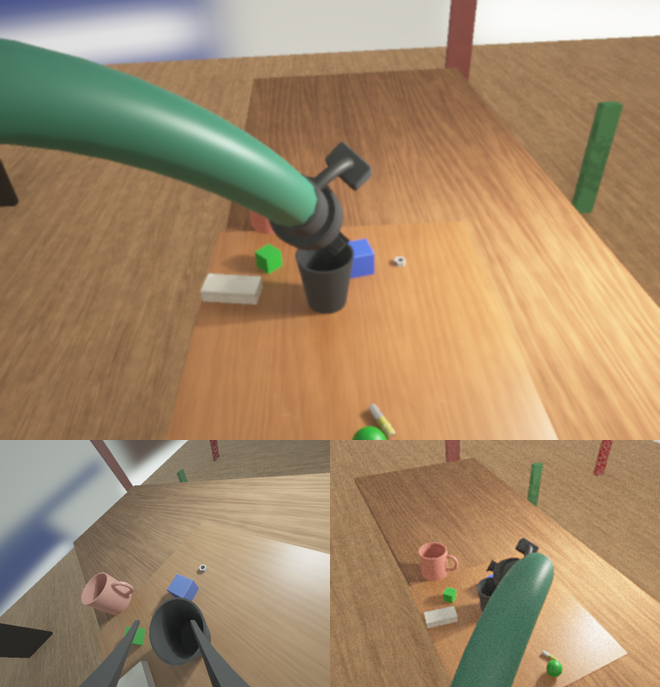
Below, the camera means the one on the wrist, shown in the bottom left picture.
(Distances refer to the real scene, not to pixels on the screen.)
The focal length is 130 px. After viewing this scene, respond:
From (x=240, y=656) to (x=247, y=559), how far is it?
0.18 metres

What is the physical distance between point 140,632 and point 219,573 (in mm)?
213

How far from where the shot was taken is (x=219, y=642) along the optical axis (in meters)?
0.22

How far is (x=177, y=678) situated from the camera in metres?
0.22

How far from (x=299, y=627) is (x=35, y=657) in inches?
116.38

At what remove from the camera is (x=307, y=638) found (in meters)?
0.17

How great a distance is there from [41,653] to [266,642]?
280.9 cm

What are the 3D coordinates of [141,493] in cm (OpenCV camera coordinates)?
(-15.4, -45.7, 84.5)

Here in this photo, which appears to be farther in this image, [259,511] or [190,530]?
[190,530]

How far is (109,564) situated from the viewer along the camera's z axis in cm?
53.3

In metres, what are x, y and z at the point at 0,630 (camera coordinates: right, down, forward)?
(-2.021, 0.824, 1.611)

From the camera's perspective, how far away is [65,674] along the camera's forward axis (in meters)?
1.47

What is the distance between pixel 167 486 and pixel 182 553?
0.53 m

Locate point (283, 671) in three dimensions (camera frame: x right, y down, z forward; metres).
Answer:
(0.154, 0.140, 0.167)

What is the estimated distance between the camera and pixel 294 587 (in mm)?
209

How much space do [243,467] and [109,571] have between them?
2.68 meters

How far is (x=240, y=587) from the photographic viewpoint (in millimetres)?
247

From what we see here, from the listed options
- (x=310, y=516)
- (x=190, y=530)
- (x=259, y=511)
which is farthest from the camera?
(x=190, y=530)

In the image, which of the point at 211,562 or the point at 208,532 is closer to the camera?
the point at 211,562

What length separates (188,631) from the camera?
0.801 ft

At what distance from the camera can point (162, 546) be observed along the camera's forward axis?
17.05 inches

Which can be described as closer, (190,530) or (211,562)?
(211,562)

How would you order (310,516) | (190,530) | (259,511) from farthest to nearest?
(190,530), (259,511), (310,516)
